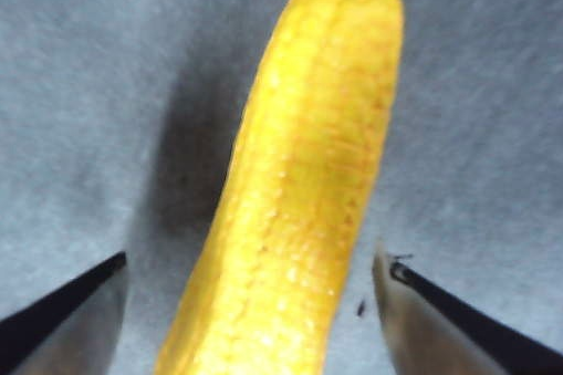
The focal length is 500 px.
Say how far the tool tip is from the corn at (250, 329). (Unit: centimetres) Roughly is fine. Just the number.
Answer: 2
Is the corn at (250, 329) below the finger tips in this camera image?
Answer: yes
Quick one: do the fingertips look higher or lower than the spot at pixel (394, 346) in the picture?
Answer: higher
